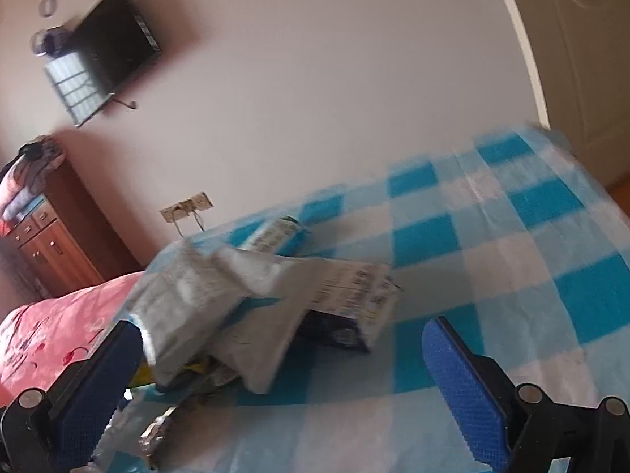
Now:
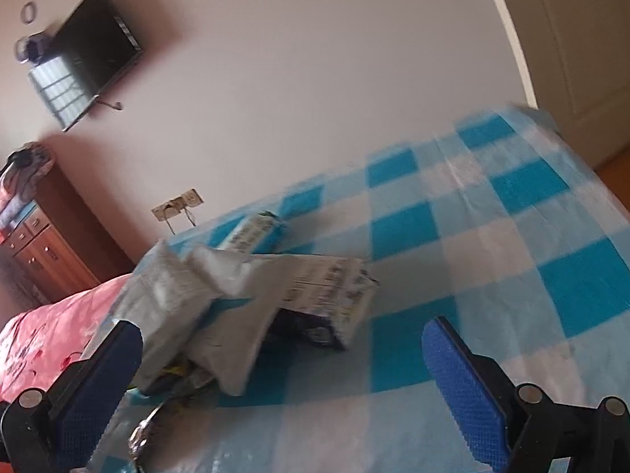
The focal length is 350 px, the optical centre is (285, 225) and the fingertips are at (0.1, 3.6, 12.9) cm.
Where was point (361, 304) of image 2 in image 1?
[385, 309]
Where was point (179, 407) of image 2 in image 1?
[197, 404]
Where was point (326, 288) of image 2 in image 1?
[354, 291]
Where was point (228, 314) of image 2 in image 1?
[256, 312]
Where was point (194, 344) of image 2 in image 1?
[219, 342]
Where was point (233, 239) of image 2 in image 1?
[255, 241]
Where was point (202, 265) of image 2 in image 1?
[228, 264]
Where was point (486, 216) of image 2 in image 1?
[505, 230]
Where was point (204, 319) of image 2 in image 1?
[232, 316]
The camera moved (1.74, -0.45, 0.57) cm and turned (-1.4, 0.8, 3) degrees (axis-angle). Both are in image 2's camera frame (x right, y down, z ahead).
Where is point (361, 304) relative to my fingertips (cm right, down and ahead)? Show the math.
Match in image 1: (385, 309)
Lens distortion: too large to triangulate
Depth ≈ 22.0 cm
Right of the camera ≈ 4.9 cm
Down from the camera ≈ 5.1 cm
Offset = (right, down, depth) − fingertips = (4.9, 5.1, 22.0) − (0.1, 3.6, 12.9) = (4.8, 1.5, 9.1) cm
Between the fingers? no
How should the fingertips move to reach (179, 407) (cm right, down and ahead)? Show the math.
Match in image 1: (197, 404)
Lens distortion: too large to triangulate
Depth ≈ 23.4 cm
Right of the camera ≈ -8.1 cm
Down from the camera ≈ 14.0 cm
Offset = (right, down, depth) − fingertips = (-8.1, 14.0, 23.4) − (0.1, 3.6, 12.9) = (-8.2, 10.4, 10.5) cm
Between the fingers? no
